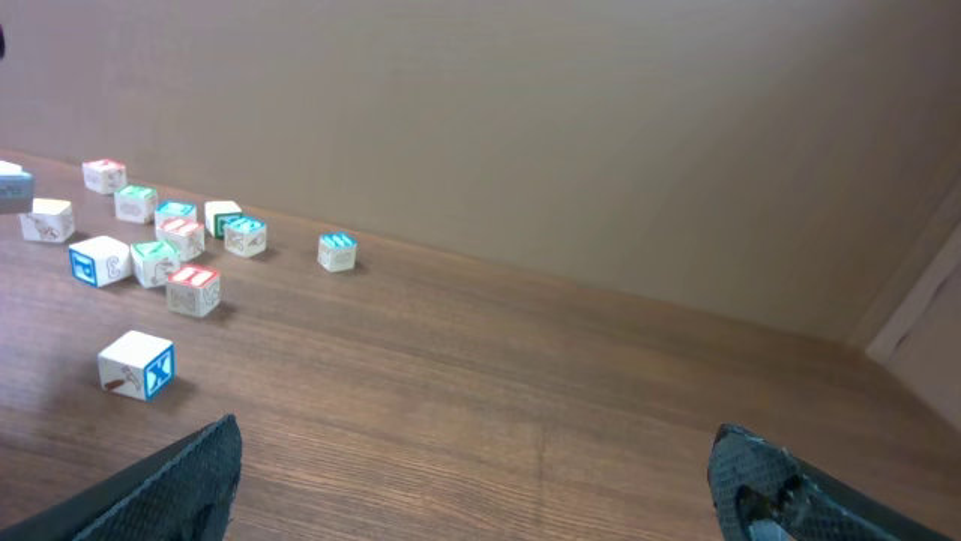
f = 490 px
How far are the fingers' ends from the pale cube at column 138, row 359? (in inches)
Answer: 11.8 in
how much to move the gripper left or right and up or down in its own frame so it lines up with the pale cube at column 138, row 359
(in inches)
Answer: 8.4 in left / 4.2 in down
